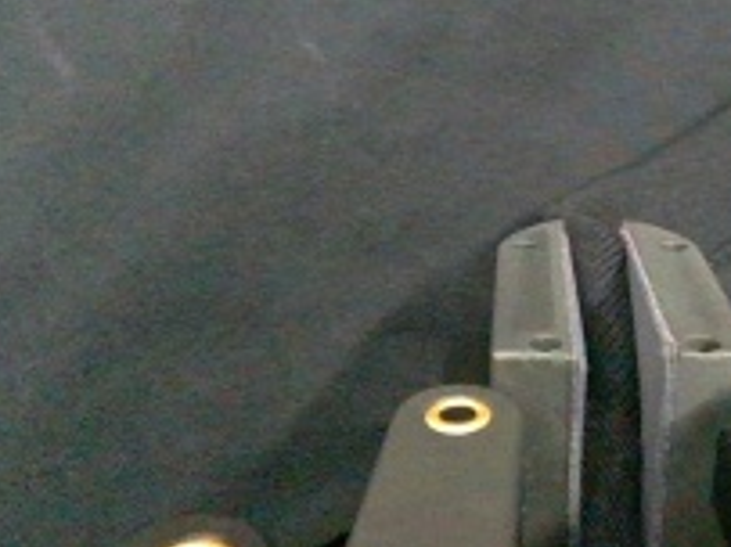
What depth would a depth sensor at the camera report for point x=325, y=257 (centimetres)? roughly 11.3 centimeters
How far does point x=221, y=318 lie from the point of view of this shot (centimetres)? roughly 10.8 centimeters
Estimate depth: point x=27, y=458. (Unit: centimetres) roughly 10.2 centimeters
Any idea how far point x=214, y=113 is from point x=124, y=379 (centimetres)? roughly 4.0 centimeters
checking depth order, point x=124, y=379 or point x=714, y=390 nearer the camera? point x=714, y=390
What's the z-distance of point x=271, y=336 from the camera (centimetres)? roughly 10.7 centimeters
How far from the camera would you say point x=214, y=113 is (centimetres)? roughly 11.8 centimeters
